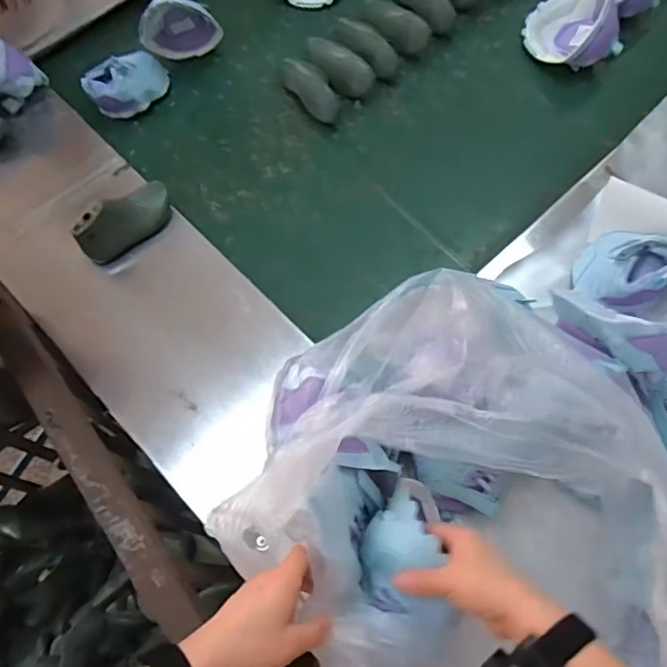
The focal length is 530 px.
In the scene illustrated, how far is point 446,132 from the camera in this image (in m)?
0.850

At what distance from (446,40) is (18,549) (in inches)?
46.93

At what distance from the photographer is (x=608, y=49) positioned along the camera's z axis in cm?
89.3

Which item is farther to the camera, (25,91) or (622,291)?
(25,91)

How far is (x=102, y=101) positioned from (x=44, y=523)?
0.753 m

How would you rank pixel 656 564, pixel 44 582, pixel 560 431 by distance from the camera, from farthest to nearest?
pixel 44 582
pixel 656 564
pixel 560 431

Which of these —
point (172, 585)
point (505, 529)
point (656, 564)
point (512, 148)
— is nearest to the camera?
point (656, 564)

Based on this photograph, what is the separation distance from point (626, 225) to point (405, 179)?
0.311 m

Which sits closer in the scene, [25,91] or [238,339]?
[238,339]

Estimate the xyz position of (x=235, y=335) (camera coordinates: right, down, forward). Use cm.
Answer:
(-12.9, 0.7, 70.8)

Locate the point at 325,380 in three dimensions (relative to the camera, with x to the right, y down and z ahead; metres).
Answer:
(-0.007, 0.046, 0.482)

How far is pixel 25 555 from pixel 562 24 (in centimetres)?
133.5

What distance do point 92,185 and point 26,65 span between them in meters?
0.232

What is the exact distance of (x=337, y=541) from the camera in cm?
44.2

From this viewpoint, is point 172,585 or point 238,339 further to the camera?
point 238,339

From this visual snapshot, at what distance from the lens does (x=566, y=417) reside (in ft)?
1.119

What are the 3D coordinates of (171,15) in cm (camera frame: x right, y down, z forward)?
(-25.9, -50.2, 93.1)

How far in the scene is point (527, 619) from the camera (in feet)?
1.139

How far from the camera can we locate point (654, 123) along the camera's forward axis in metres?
0.821

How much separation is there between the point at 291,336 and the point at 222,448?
0.560ft

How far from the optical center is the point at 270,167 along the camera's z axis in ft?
2.795

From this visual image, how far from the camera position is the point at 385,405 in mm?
385

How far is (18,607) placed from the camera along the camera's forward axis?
0.933 m
